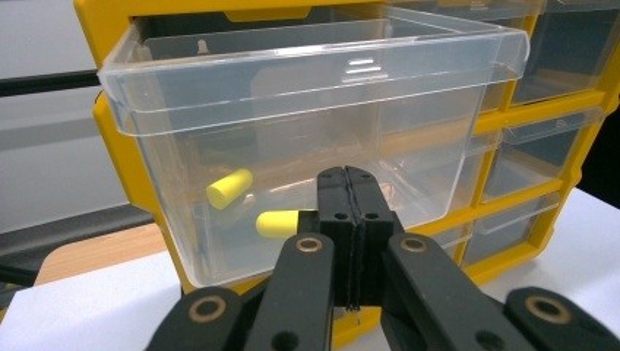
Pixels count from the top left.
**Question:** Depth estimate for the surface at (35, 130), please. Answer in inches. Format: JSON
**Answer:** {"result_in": 44.9}

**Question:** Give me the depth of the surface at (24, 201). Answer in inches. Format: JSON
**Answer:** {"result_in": 48.6}

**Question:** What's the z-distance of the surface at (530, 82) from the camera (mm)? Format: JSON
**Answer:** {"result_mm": 250}

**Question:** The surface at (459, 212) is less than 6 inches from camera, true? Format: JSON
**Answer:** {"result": false}

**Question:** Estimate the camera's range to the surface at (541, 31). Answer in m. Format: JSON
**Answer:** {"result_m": 0.228}

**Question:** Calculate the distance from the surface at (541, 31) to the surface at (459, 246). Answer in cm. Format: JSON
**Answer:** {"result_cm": 20.2}

